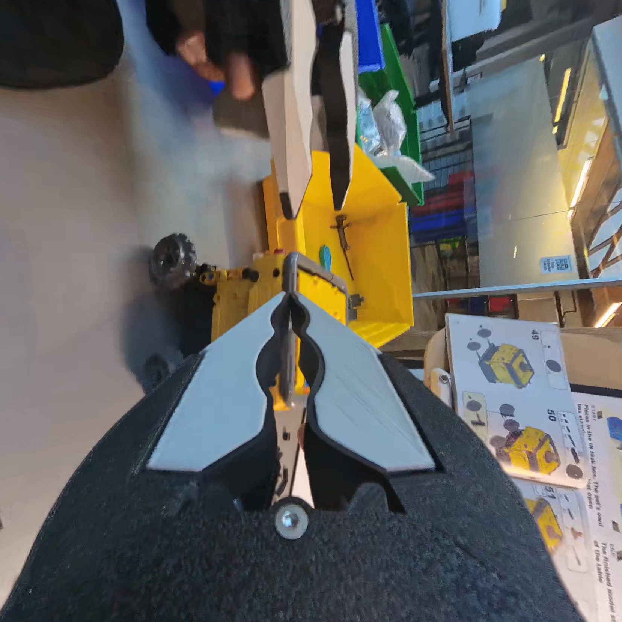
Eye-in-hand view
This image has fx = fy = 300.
Q1. Find which of the spot at (420, 437) and the spot at (112, 154) lies farther from the camera.
A1. The spot at (112, 154)

Q2. Check which of the spot at (7, 14) and the spot at (169, 85) is farther from the camera.
A2. The spot at (169, 85)

Q3. What's the range from the camera to the spot at (109, 320)?
A3. 186 millimetres

Q4. I want to know how far the spot at (548, 399) is from the camera.
A4. 342 millimetres

Q5. Check: the spot at (448, 416) nearer than 200 millimetres to camera?
A5. Yes

